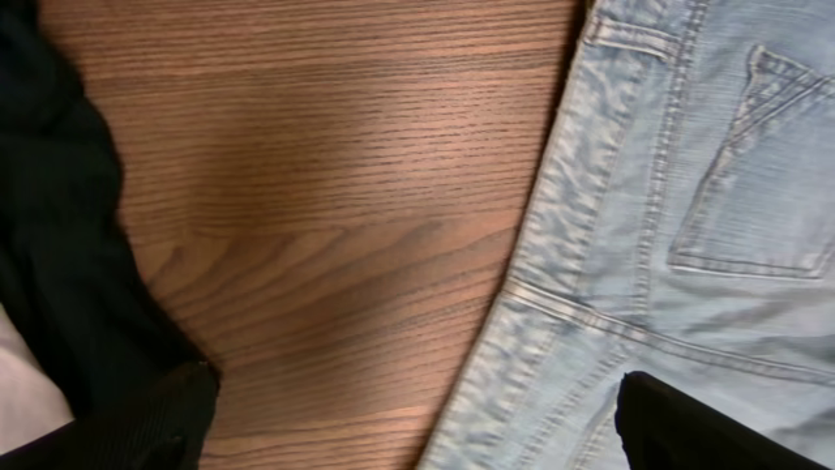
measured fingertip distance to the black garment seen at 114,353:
21.2 centimeters.
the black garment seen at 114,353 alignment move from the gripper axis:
Left by 16.4 centimeters, down by 8.4 centimeters.
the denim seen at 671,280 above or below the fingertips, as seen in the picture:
Above.
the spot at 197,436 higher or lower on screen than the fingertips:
Lower.
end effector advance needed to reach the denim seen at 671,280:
16.4 centimeters.
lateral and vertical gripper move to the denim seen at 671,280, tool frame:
Right by 16.5 centimeters, down by 7.5 centimeters.
